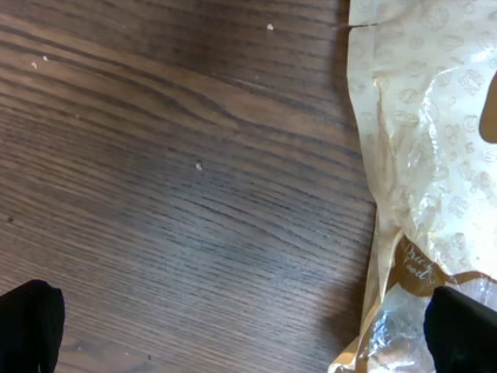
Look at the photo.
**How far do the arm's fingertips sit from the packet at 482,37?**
0.104 m

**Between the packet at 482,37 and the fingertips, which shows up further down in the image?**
the fingertips

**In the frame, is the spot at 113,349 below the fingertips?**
yes

